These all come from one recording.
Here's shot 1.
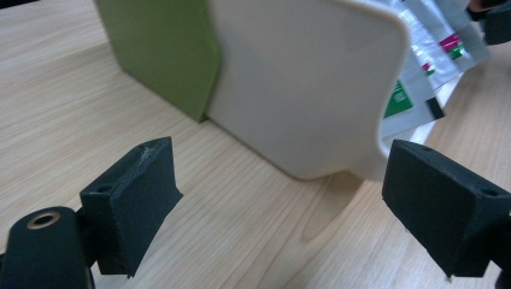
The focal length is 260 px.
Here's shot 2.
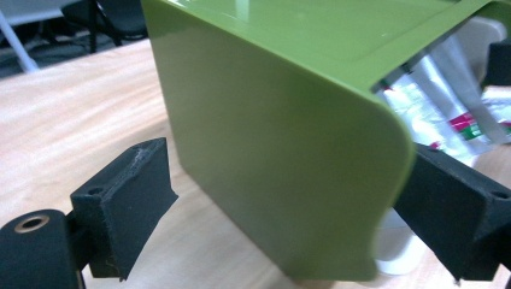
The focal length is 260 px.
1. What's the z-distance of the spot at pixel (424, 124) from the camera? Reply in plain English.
Roughly 13.8 cm.
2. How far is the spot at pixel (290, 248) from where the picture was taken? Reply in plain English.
That's 13.3 cm.
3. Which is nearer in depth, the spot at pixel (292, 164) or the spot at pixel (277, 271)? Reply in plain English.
The spot at pixel (292, 164) is closer to the camera.
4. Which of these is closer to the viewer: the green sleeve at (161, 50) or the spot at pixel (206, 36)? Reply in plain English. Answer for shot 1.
The spot at pixel (206, 36).
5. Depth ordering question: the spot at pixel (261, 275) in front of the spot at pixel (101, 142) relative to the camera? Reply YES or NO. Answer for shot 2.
YES
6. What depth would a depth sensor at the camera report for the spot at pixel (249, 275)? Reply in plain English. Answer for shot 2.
15.4 cm from the camera.
